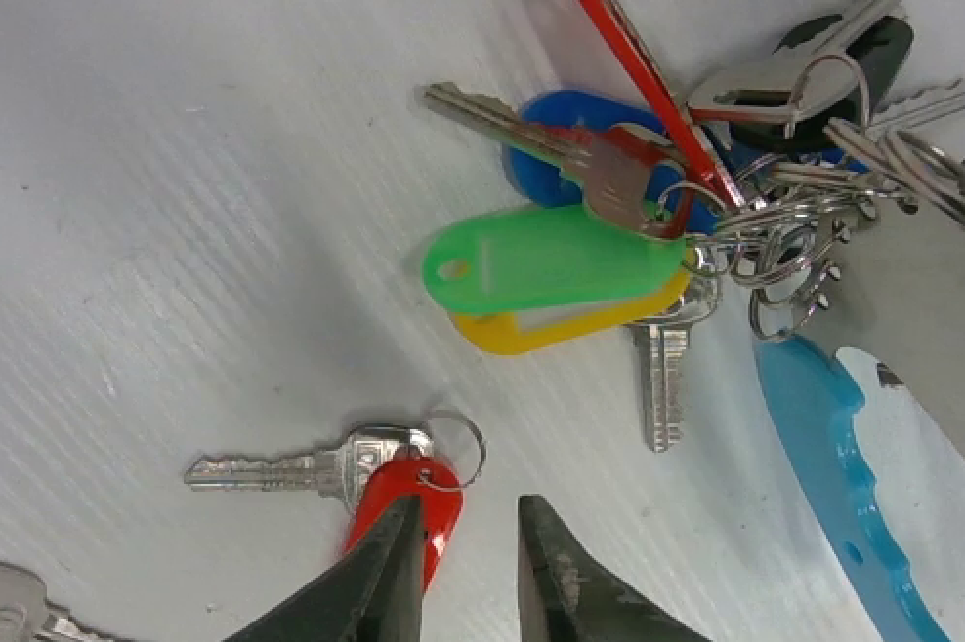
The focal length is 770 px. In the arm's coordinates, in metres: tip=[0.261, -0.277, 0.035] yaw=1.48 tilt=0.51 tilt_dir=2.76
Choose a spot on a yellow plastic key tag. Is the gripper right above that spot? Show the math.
Yellow plastic key tag: at (499, 334)
Spot straight below the gripper: (451, 458)
Gap right in the picture ≈ 0.009 m
Gap up in the picture ≈ 0.030 m
Picture right, in the arm's axes = (cos(yaw), sin(yaw)) = (cos(1.48), sin(1.48)) = (0.091, 0.996)
Picture up, in the arm's axes = (-sin(yaw), cos(yaw)) = (-0.996, 0.091)
Move = gap right · picture right + gap up · picture up = 0.009 · (0.091, 0.996) + 0.030 · (-0.996, 0.091) = (-0.029, 0.012) m
Goal = tip + move = (0.261, -0.277) + (-0.029, 0.012) = (0.232, -0.265) m
Distance to move = √((-0.029)² + 0.012²) = 0.031 m
Lined up (within 0.02 m)? 0.031 ≥ 0.02, so no
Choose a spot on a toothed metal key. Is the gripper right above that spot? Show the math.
Toothed metal key: at (338, 471)
Spot straight below the gripper: (451, 458)
Gap right in the picture ≈ -0.025 m
Gap up in the picture ≈ -0.001 m
Picture right, in the arm's axes = (cos(yaw), sin(yaw)) = (cos(1.48), sin(1.48)) = (0.091, 0.996)
Picture up, in the arm's axes = (-sin(yaw), cos(yaw)) = (-0.996, 0.091)
Move = gap right · picture right + gap up · picture up = -0.025 · (0.091, 0.996) + (-0.001) · (-0.996, 0.091) = (-0.001, -0.025) m
Goal = tip + move = (0.261, -0.277) + (-0.001, -0.025) = (0.260, -0.302) m
Distance to move = √((-0.001)² + (-0.025)²) = 0.025 m
Lined up (within 0.02 m)? 0.025 ≥ 0.02, so no
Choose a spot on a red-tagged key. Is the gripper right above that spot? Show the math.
Red-tagged key: at (403, 477)
Spot straight below the gripper: (451, 458)
Gap right in the picture ≈ -0.011 m
Gap up in the picture ≈ -0.002 m
Picture right, in the arm's axes = (cos(yaw), sin(yaw)) = (cos(1.48), sin(1.48)) = (0.091, 0.996)
Picture up, in the arm's axes = (-sin(yaw), cos(yaw)) = (-0.996, 0.091)
Move = gap right · picture right + gap up · picture up = -0.011 · (0.091, 0.996) + (-0.002) · (-0.996, 0.091) = (0.001, -0.011) m
Goal = tip + move = (0.261, -0.277) + (0.001, -0.011) = (0.262, -0.288) m
Distance to move = √(0.001² + (-0.011)²) = 0.011 m
Lined up (within 0.02 m)? 0.011 < 0.02, so yes
